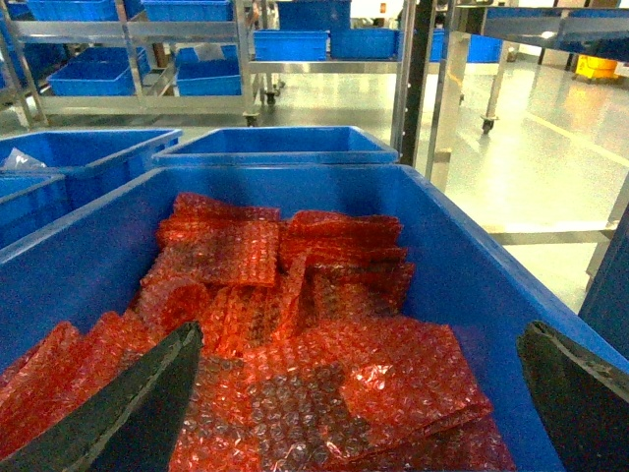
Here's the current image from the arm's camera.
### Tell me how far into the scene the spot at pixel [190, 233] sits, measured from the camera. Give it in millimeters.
469

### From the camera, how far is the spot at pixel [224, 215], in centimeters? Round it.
50

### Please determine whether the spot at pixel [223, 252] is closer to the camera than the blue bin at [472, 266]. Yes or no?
no

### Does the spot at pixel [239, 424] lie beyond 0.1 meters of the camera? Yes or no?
yes

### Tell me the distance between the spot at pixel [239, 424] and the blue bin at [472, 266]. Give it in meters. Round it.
0.19

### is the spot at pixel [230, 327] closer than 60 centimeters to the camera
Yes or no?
yes

